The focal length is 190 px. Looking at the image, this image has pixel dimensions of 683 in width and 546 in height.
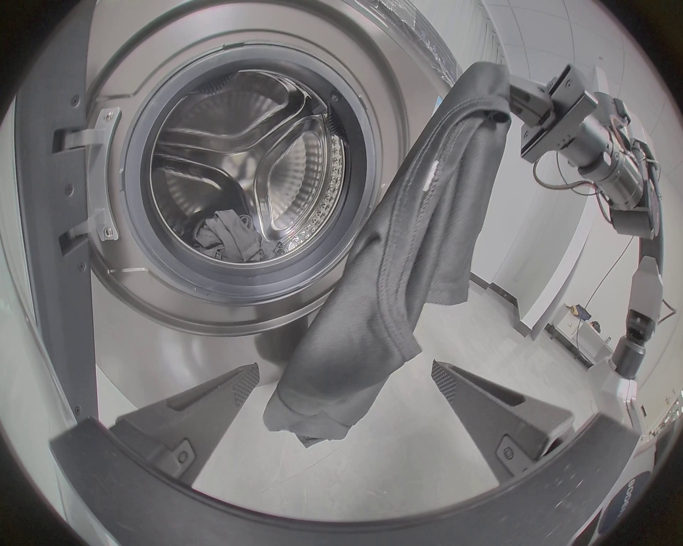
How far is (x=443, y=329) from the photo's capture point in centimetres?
90.5

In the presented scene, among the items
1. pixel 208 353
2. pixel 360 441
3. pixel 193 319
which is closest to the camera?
pixel 193 319

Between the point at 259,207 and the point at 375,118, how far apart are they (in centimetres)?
36.2

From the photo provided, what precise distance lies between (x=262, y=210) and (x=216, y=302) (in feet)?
1.07

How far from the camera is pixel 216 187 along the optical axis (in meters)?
0.37

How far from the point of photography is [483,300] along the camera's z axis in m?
1.58

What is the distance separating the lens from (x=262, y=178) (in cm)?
41.8

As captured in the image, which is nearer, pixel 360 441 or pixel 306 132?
pixel 360 441

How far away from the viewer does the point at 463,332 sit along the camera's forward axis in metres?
0.94

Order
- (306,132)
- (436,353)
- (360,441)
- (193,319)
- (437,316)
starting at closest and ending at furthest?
(193,319), (360,441), (306,132), (436,353), (437,316)

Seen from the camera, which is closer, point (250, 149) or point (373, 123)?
point (373, 123)

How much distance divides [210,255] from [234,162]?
9.42 inches

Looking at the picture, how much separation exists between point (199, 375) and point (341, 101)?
0.49 metres

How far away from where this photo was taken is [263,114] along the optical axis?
0.34m

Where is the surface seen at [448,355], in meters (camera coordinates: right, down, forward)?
(0.496, 0.383, 0.733)

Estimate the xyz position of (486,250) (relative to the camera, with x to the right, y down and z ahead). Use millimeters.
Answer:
(1750, -267, 1870)

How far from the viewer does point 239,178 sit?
38.9cm

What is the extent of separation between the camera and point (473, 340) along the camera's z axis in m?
0.90

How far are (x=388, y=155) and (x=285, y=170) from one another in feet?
1.02

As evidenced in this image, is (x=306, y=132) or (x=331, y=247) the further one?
(x=306, y=132)

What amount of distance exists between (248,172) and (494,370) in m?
1.30

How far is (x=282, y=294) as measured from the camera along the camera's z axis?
289 millimetres

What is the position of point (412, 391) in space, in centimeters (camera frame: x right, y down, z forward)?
(23.8, 39.7, 52.5)
